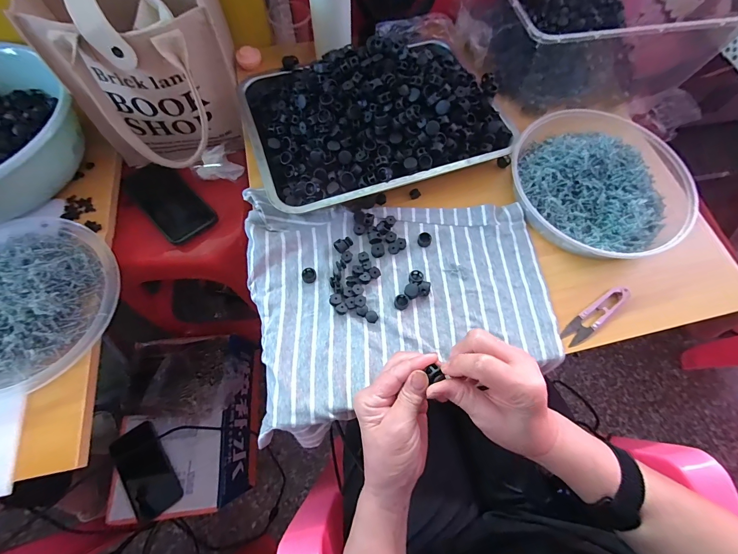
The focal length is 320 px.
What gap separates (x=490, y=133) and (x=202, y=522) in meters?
0.955

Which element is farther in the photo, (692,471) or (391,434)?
(692,471)

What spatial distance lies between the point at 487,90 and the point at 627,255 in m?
0.289

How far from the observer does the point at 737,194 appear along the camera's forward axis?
106.0 cm

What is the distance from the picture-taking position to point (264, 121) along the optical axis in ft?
1.458

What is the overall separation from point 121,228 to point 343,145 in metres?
0.363

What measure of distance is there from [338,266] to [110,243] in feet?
1.118

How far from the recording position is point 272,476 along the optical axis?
0.758 m

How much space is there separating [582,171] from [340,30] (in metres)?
0.401

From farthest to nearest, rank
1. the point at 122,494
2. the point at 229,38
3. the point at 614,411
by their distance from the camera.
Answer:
the point at 614,411, the point at 122,494, the point at 229,38

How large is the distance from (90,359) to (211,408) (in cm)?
29.6

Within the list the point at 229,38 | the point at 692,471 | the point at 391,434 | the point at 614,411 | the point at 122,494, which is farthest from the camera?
the point at 614,411

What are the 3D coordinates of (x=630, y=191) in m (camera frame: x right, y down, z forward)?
(0.324, -0.106, 0.402)

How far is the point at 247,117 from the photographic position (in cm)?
45.3

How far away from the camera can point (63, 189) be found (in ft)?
1.579

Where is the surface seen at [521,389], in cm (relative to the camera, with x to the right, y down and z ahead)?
(11.9, 8.7, 25.3)

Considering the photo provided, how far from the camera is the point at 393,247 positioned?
0.404 m

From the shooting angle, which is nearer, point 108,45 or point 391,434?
point 391,434

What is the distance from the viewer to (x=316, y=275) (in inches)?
15.55

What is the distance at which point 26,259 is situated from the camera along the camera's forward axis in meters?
0.399

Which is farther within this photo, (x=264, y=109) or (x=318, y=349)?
(x=264, y=109)

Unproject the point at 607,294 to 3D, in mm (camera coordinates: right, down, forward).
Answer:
(286, 21, 390)

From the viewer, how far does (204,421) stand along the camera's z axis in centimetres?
64.3
